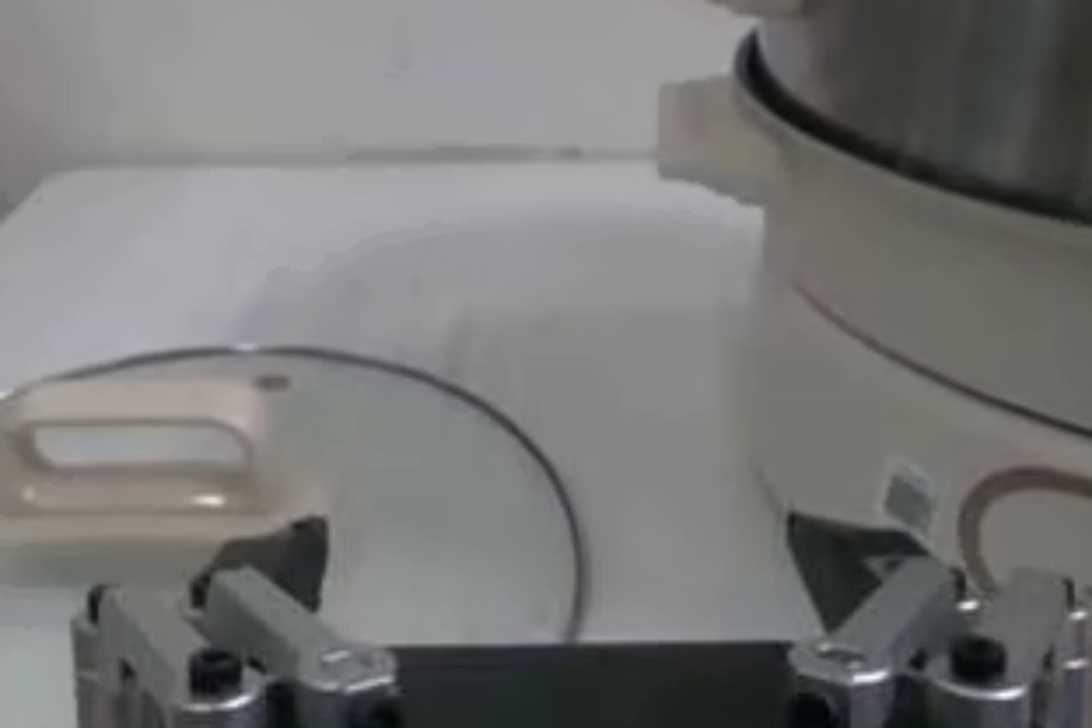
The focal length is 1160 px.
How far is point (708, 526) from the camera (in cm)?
42.3
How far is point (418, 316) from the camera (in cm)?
57.5
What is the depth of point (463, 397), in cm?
49.2
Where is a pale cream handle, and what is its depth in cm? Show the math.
Pixel: (106, 400)
Opposite edges: (131, 379), (131, 512)
Apparent size = 512 − 379 = 133 px
True size ≈ 4.5 cm
Distance from the camera = focal length × true size ÷ apparent size = 1160 × 4.5 ÷ 133 = 39.2 cm
